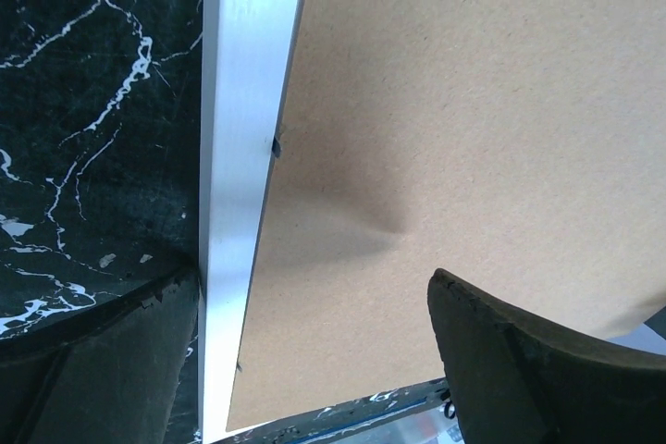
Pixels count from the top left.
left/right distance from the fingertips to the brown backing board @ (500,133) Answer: Right 2.7 inches
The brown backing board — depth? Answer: Roughly 5.7 inches
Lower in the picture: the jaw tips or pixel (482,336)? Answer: Pixel (482,336)
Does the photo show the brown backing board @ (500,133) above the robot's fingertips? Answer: Yes
